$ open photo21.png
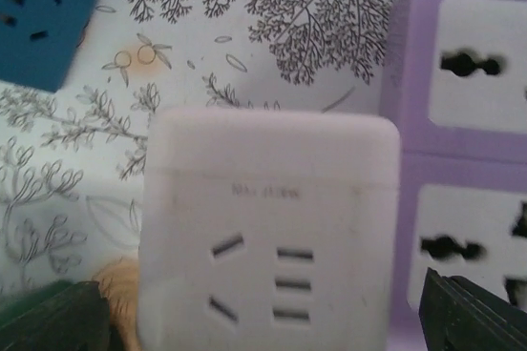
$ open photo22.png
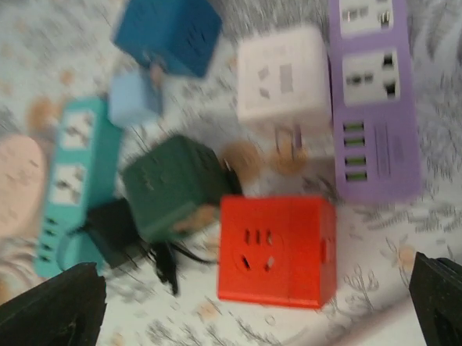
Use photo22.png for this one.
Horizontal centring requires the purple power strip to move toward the left.
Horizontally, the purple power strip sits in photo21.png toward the right.
